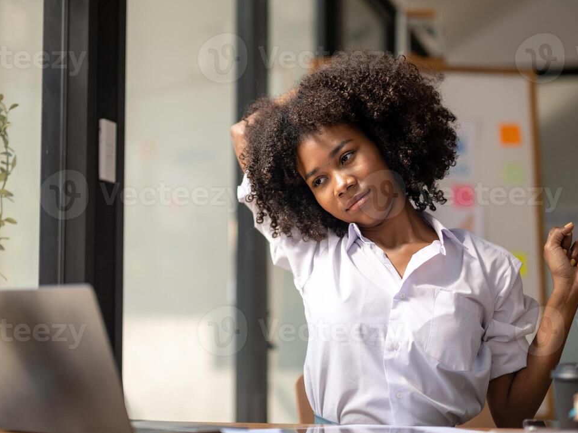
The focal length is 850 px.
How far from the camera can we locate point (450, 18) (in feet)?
18.8

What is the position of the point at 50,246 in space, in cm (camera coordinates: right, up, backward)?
(-50, -6, -179)

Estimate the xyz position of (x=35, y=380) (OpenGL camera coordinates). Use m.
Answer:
(-0.35, -0.23, -1.18)

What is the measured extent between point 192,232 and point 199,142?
12.9 inches

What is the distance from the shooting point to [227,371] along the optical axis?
3.09m

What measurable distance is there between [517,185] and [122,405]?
9.97 ft

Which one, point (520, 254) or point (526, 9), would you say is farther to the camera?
point (526, 9)

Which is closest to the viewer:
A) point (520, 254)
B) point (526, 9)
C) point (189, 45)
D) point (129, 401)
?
point (129, 401)

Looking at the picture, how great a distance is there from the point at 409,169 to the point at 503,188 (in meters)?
2.04

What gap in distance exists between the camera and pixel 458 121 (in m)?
3.82

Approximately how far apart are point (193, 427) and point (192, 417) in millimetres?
1669

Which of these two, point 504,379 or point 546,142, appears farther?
point 546,142

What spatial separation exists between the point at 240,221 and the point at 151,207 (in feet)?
1.98

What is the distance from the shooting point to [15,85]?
1.76 m

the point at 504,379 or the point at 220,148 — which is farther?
the point at 220,148

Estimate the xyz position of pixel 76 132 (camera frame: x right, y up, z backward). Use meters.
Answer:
(-0.45, 0.18, -1.81)

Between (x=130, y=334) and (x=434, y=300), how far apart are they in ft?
3.31

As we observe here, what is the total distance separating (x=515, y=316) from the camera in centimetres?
172

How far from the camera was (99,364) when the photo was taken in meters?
1.08

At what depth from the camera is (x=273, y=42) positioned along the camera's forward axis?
11.6 feet

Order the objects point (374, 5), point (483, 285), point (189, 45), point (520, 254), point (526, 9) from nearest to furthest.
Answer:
point (483, 285), point (189, 45), point (520, 254), point (374, 5), point (526, 9)

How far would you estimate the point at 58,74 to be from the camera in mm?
1817

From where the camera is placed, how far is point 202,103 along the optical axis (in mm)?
2956
